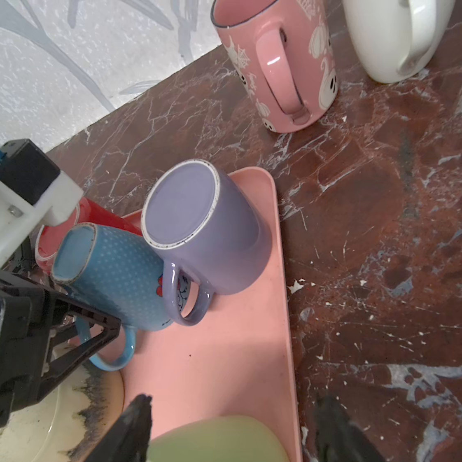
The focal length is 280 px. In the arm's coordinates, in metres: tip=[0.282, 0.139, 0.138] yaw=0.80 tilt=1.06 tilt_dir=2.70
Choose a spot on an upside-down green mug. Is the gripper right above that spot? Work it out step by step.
Upside-down green mug: at (220, 453)
Spot straight below the gripper: (320, 408)
Offset right in the image ~ -0.036 m
Offset up in the image ~ -0.019 m
Image right, in the arm's axes = (cos(yaw), sin(yaw)) = (cos(0.80), sin(0.80)) = (0.697, 0.717)
Image up, in the arm's axes = (-sin(yaw), cos(yaw)) = (-0.717, 0.697)
Move = offset right * image right + offset up * image up = -0.036 * (0.697, 0.717) + (-0.019) * (-0.717, 0.697) = (-0.011, -0.039) m
Target = tip + move = (0.282, 0.139) + (-0.011, -0.039) = (0.271, 0.100) m
Length of the move = sqrt((-0.011)**2 + (-0.039)**2) = 0.041 m
Lined up (within 0.02 m)? 0.041 >= 0.02, so no
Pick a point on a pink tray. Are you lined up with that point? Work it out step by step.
Pink tray: at (220, 342)
Spot straight below the gripper: (320, 408)
Offset right in the image ~ -0.078 m
Offset up in the image ~ 0.049 m
Image right, in the arm's axes = (cos(yaw), sin(yaw)) = (cos(0.80), sin(0.80)) = (0.697, 0.717)
Image up, in the arm's axes = (-sin(yaw), cos(yaw)) = (-0.717, 0.697)
Move = offset right * image right + offset up * image up = -0.078 * (0.697, 0.717) + 0.049 * (-0.717, 0.697) = (-0.089, -0.022) m
Target = tip + move = (0.282, 0.139) + (-0.089, -0.022) = (0.193, 0.117) m
Length of the move = sqrt((-0.089)**2 + (-0.022)**2) = 0.092 m
Lined up (within 0.02 m)? 0.092 >= 0.02, so no
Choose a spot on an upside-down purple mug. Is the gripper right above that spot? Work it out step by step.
Upside-down purple mug: at (203, 227)
Spot straight below the gripper: (320, 408)
Offset right in the image ~ -0.038 m
Offset up in the image ~ 0.101 m
Image right, in the arm's axes = (cos(yaw), sin(yaw)) = (cos(0.80), sin(0.80)) = (0.697, 0.717)
Image up, in the arm's axes = (-sin(yaw), cos(yaw)) = (-0.717, 0.697)
Move = offset right * image right + offset up * image up = -0.038 * (0.697, 0.717) + 0.101 * (-0.717, 0.697) = (-0.099, 0.043) m
Target = tip + move = (0.282, 0.139) + (-0.099, 0.043) = (0.183, 0.182) m
Length of the move = sqrt((-0.099)**2 + 0.043**2) = 0.108 m
Lined up (within 0.02 m)? 0.108 >= 0.02, so no
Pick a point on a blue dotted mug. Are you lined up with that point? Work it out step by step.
Blue dotted mug: at (119, 278)
Spot straight below the gripper: (320, 408)
Offset right in the image ~ -0.125 m
Offset up in the image ~ 0.087 m
Image right, in the arm's axes = (cos(yaw), sin(yaw)) = (cos(0.80), sin(0.80)) = (0.697, 0.717)
Image up, in the arm's axes = (-sin(yaw), cos(yaw)) = (-0.717, 0.697)
Move = offset right * image right + offset up * image up = -0.125 * (0.697, 0.717) + 0.087 * (-0.717, 0.697) = (-0.150, -0.029) m
Target = tip + move = (0.282, 0.139) + (-0.150, -0.029) = (0.132, 0.110) m
Length of the move = sqrt((-0.150)**2 + (-0.029)**2) = 0.153 m
Lined up (within 0.02 m)? 0.153 >= 0.02, so no
